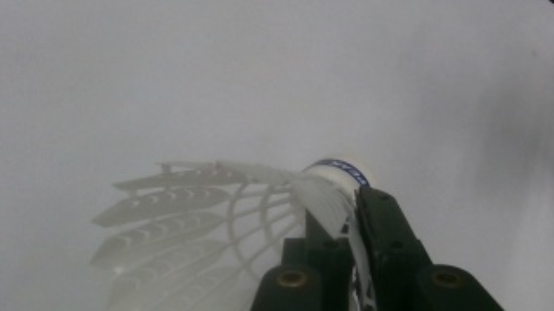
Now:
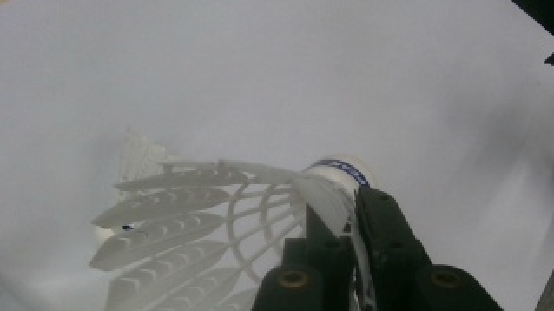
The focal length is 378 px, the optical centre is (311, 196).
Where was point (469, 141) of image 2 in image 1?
[460, 150]
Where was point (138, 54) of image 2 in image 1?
out of view
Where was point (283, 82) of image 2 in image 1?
[106, 77]
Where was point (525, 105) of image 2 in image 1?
[524, 86]
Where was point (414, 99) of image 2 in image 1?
[361, 90]
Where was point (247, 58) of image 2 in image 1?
[21, 34]
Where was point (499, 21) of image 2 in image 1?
out of view
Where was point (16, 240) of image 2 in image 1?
out of view
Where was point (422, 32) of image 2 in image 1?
out of view
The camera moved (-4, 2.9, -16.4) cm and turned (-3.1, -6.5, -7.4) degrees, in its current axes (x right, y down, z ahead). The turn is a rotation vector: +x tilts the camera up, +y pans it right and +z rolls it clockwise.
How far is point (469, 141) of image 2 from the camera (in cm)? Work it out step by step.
Same point in image 1: (460, 150)
Lens distortion: small
With the camera's turn undone = (460, 150) rotated by (3.1, 6.5, 7.4) degrees = (520, 150)
Shift in x = 520 − 469 = 51 px
Pixels from centre = 520 − 311 = 209 px
Depth = (focal length × move right − pixels from centre × move ahead) ÷ shift = (378 × (-4) − 209 × (-16.4)) ÷ 51 = (-1512 − (-3427.6)) ÷ 51 = 1915.6 ÷ 51 = 37.6 cm
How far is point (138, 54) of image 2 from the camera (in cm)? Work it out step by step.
Same point in image 1: out of view, so can't triangulate
Depth ≈ 30.9 cm
